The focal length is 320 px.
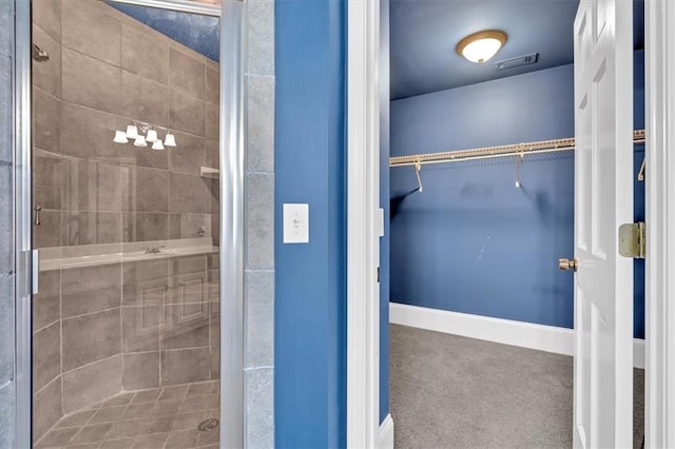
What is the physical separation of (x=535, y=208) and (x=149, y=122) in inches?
115

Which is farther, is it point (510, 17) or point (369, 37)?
point (510, 17)

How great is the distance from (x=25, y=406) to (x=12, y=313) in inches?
10.4

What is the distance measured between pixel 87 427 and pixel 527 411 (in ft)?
7.28

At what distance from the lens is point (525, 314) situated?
9.15 feet

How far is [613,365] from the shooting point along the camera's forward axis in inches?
35.2

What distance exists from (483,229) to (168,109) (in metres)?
2.71

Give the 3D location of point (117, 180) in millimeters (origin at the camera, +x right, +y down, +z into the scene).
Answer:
(-989, -197, 1418)

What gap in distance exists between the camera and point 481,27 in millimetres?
2096

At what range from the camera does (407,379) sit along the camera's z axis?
2.20m

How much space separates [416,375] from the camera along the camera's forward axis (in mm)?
2266

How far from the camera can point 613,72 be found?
0.89m

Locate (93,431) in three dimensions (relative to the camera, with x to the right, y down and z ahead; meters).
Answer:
(-1.00, 0.85, 1.29)

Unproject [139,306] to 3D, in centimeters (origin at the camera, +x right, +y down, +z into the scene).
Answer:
(-96, 40, 153)

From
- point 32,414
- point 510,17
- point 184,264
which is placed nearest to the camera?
point 32,414

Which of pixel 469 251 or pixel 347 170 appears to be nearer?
pixel 347 170

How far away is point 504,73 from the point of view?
2.77 meters

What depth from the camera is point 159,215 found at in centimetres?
139

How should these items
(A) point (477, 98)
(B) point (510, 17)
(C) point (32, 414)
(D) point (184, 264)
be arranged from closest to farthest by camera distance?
1. (C) point (32, 414)
2. (D) point (184, 264)
3. (B) point (510, 17)
4. (A) point (477, 98)

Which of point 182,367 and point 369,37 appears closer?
point 369,37

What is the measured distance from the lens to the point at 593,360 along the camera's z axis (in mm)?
1125

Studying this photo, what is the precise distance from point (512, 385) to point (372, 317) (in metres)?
1.72

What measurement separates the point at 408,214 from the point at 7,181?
9.81 ft
